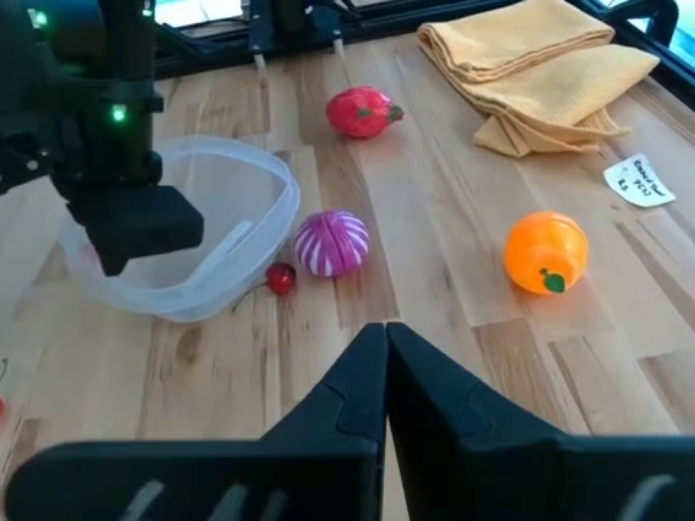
In the camera image, is it false that the orange fruit at (546, 252) isn't on the tupperware's right?
Yes.
Which object has less sideways clearance from the picture's left border, the tupperware or the orange fruit at (546, 252)?
The tupperware.
